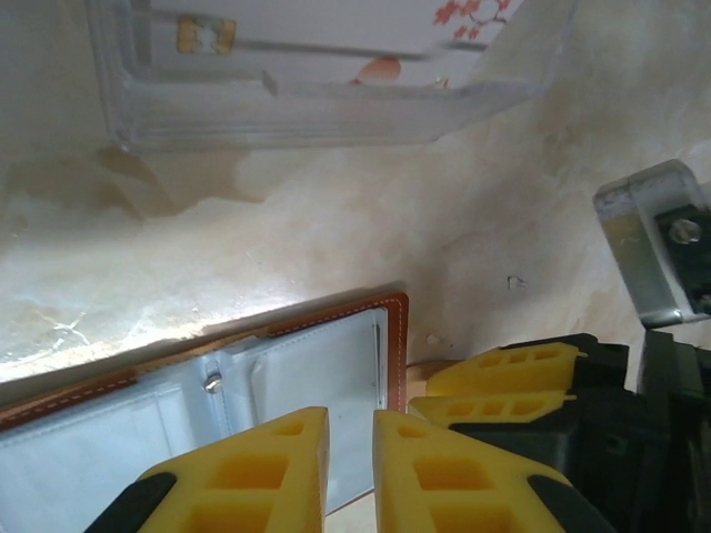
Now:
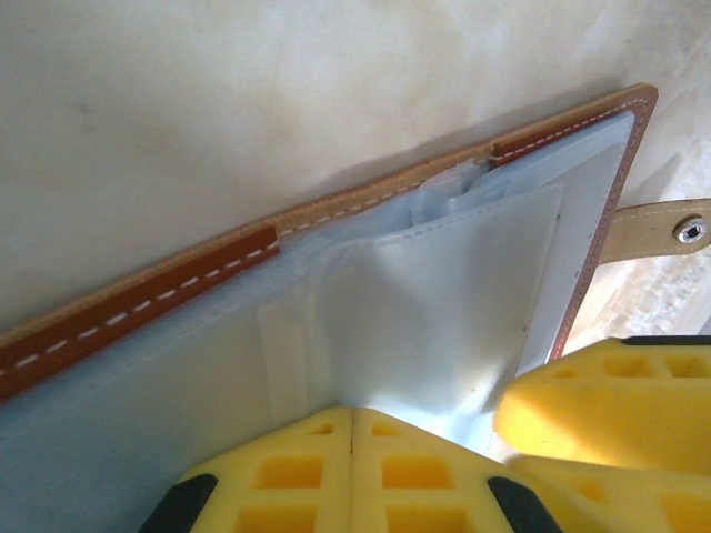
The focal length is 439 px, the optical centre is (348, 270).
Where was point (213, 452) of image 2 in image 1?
moved
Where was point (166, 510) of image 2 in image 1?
on the gripper
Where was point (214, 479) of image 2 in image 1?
on the gripper
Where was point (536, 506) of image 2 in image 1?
on the gripper
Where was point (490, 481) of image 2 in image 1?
on the gripper
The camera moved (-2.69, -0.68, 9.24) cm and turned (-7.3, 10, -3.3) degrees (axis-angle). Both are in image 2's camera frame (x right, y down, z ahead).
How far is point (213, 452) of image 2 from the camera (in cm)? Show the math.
Match in image 1: it moved, so can't triangulate
Depth by eye ~ 7.0 cm
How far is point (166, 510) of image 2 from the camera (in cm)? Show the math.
Match in image 1: it moves with the camera, so can't triangulate
Depth by eye ~ 5.6 cm
